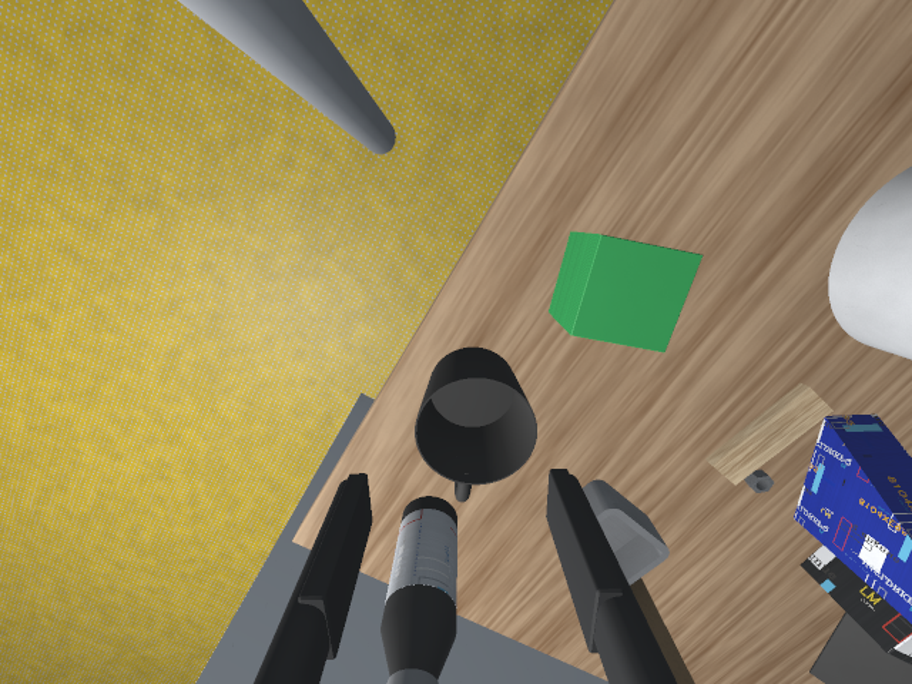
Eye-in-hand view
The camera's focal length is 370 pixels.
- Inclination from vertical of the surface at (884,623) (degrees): 0 degrees
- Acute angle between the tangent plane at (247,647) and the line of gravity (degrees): 0 degrees
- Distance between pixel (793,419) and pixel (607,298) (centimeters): 21.0 cm
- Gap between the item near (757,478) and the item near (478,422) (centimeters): 21.2 cm
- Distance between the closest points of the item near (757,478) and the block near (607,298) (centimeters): 17.7 cm
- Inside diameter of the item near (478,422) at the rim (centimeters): 7.3 cm
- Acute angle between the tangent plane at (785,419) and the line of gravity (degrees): 90 degrees
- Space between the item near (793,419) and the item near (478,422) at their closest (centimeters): 17.1 cm
